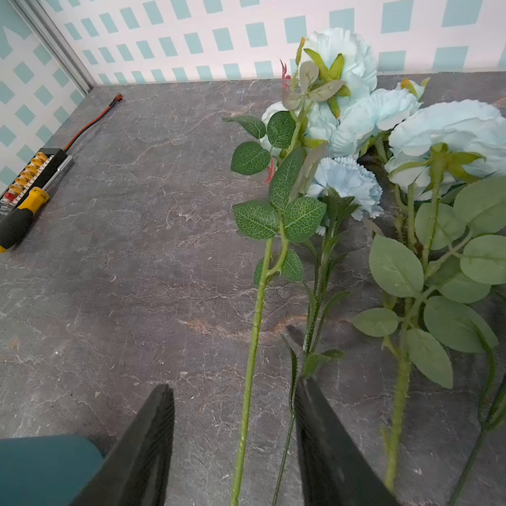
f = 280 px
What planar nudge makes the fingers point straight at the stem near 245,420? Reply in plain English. The horizontal and vertical correction to target the stem near 245,420 is 1.0 cm to the right and 9.3 cm down.
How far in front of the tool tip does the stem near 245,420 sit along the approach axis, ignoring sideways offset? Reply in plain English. Counting only the direction the gripper points, the stem near 245,420 is ahead of the jaw tips by 5.7 cm.
